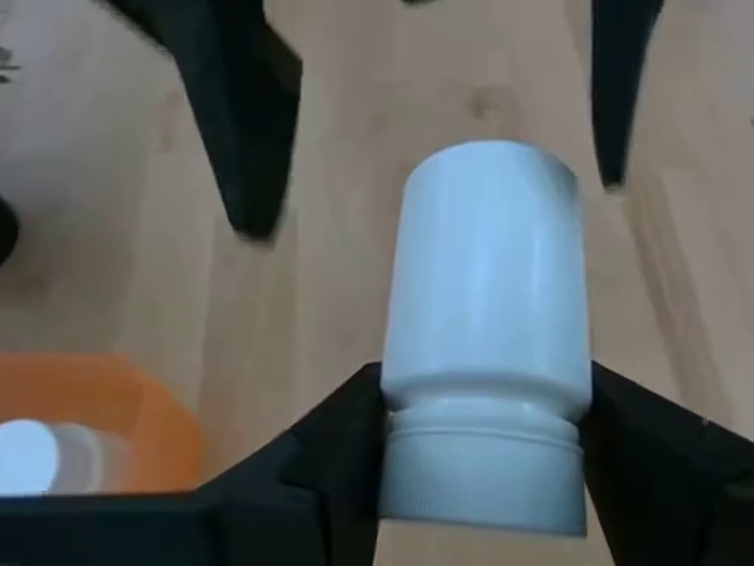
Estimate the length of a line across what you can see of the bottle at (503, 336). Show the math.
Actual span ≈ 3.7 cm
Endpoints: (387, 331), (588, 340)
Span in the image = sqrt((588 - 387)^2 + (340 - 331)^2) = 201 px
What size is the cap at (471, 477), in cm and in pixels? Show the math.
Actual span ≈ 3.3 cm
Endpoints: (384, 469), (583, 488)
Span in the image = sqrt((583 - 384)^2 + (488 - 469)^2) = 200 px
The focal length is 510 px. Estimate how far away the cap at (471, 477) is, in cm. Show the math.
Depth = focal length * actual span / span in the image = 510 * 3.3 / 200 = 8.4 cm
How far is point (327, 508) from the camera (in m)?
0.062
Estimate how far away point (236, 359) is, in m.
0.258
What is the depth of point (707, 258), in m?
0.271
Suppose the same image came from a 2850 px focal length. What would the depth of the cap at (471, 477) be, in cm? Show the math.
Depth = focal length * actual span / span in the image = 2850 * 3.3 / 200 = 47.0 cm
